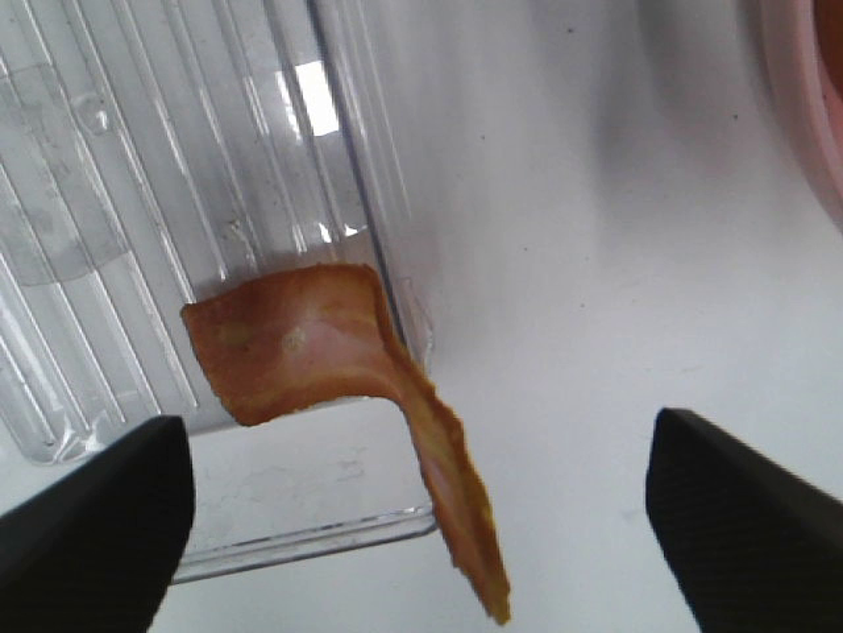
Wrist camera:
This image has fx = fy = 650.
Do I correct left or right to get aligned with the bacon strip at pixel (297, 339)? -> Easy: left.
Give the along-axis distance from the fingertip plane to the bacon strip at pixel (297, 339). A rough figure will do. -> About 6 centimeters along the axis.
